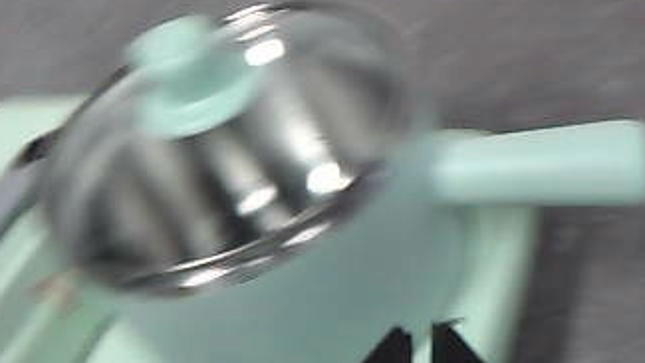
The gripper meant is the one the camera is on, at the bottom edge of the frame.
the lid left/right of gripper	Left.
